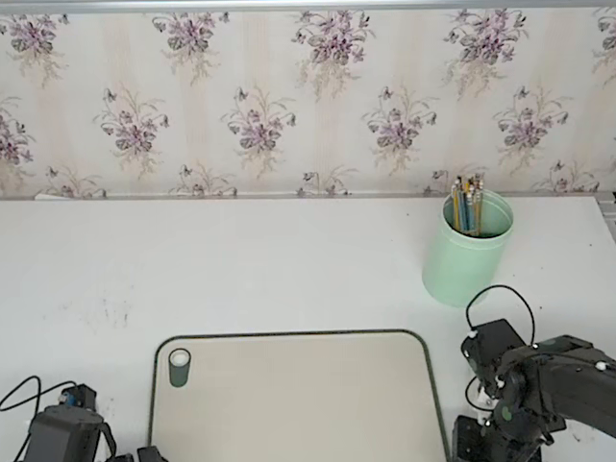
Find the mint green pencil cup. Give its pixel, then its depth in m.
(468, 247), 0.988 m
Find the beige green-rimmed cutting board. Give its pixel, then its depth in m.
(287, 426), 0.945 m
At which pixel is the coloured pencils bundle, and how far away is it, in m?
(466, 194), 0.995 m
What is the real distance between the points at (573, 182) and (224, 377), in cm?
73.9
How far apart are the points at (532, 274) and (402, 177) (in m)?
0.281
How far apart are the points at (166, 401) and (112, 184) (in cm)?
44.9
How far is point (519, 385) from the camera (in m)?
0.698
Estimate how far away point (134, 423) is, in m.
0.943
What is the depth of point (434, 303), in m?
1.094
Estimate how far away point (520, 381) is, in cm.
69.7
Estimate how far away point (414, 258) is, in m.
1.134
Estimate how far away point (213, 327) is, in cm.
106.4
